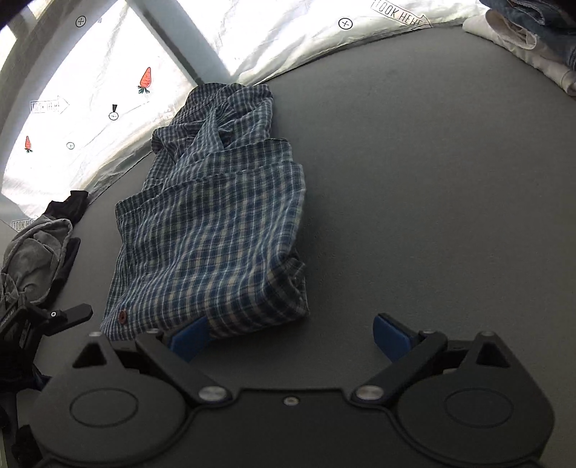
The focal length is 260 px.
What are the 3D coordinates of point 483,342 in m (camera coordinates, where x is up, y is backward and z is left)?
(-0.032, -0.072, -0.066)

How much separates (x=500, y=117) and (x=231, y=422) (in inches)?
13.14

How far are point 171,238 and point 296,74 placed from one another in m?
0.418

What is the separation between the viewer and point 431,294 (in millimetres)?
158

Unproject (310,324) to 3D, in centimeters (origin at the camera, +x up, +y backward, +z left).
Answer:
(-5.3, -18.6, -1.2)

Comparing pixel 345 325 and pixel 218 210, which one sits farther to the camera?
pixel 218 210

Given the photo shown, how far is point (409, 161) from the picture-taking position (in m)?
0.222

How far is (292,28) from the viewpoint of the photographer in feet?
1.350

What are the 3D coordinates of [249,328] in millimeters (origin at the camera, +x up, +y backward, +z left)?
(-52, -171, 29)

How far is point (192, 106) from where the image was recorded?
18.68 inches

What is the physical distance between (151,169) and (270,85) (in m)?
0.284

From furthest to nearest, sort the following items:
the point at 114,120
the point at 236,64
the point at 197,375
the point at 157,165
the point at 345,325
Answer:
1. the point at 114,120
2. the point at 236,64
3. the point at 157,165
4. the point at 345,325
5. the point at 197,375

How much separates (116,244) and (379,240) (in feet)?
1.430

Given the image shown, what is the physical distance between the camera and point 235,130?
32.4 cm

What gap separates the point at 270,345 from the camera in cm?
19.0

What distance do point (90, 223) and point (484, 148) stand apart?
0.829 m

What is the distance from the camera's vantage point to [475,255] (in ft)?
0.509

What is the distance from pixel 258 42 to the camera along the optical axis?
16.89 inches

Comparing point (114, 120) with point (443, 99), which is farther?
point (114, 120)

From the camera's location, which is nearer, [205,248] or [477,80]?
[205,248]

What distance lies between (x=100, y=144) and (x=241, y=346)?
0.735 meters

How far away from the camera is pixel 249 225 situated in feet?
0.678

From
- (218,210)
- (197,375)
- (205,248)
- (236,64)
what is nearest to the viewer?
(197,375)
